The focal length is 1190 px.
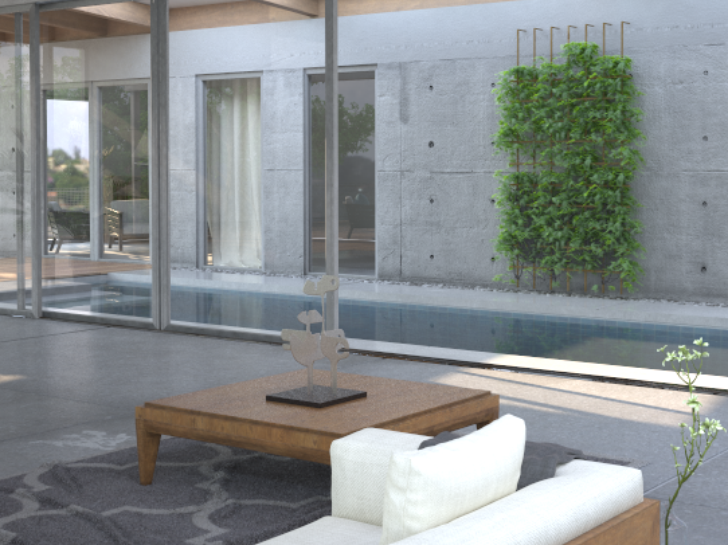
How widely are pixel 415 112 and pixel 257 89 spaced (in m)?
4.42

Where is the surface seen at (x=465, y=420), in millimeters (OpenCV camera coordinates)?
(422, 614, 4967)

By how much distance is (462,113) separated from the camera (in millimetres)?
12809

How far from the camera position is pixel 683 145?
11226 millimetres

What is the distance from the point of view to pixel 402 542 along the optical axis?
2603 millimetres

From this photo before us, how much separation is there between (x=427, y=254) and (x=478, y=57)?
2260 mm

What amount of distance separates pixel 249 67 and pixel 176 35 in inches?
33.1

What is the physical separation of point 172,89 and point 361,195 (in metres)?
4.56

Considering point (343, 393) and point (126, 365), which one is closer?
point (343, 393)

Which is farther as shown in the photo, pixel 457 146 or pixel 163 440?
pixel 457 146

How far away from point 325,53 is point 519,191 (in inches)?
164

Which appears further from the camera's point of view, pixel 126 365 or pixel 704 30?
pixel 704 30

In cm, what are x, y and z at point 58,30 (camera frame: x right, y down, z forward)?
(-262, -210, 1044)

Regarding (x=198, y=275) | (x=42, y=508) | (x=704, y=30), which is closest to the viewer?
(x=42, y=508)

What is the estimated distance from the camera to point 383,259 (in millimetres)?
13645

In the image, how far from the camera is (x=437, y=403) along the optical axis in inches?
193

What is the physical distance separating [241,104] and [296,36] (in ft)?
2.41

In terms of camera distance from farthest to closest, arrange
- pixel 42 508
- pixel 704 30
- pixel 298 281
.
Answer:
pixel 704 30, pixel 298 281, pixel 42 508

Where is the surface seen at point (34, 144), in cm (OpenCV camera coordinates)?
(-285, -112, 1060)

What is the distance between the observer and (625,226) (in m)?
11.5

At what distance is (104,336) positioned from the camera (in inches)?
376

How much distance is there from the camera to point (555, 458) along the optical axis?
317 cm

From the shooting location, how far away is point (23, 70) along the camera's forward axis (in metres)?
10.6
